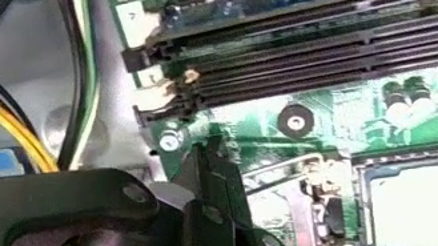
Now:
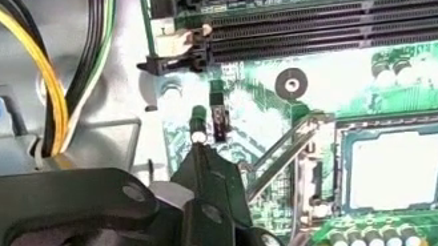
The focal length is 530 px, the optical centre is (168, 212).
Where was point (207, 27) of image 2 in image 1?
[192, 72]
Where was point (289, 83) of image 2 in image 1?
[292, 120]
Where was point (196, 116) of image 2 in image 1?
hidden
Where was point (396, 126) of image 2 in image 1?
[420, 160]
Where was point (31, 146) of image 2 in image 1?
hidden
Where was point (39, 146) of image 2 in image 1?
hidden
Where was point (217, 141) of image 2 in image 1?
hidden
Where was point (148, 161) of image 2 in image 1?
hidden
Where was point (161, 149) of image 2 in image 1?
hidden
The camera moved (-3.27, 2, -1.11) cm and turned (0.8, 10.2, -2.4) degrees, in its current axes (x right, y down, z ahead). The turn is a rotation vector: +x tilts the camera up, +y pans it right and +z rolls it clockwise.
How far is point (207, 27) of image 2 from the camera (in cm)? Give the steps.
Match in image 1: (192, 72)
Lens distortion: small
Corrected for the turn = (192, 72) rotated by (-0.8, -10.2, 2.4) degrees = (103, 78)
Disparity in x = 103 - 207 = -104 px
Pixels from centre = 103 - 168 = -65 px
Depth = (focal length * move right - pixels from centre * move ahead) / disparity = (530 * (-3.27) - (-65) * (-1.11)) / (-104) = (-1733.1 - 72.15) / (-104) = -1805.25 / (-104) = 17.4 cm
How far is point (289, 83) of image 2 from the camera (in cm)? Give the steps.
Match in image 1: (292, 120)
Lens distortion: small
Corrected for the turn = (292, 120) rotated by (-0.8, -10.2, 2.4) degrees = (199, 133)
Disparity in x = 199 - 289 = -90 px
Pixels from centre = 199 - 168 = 31 px
Depth = (focal length * move right - pixels from centre * move ahead) / disparity = (530 * (-3.27) - 31 * (-1.11)) / (-90) = (-1733.1 - (-34.41)) / (-90) = -1698.69 / (-90) = 18.9 cm
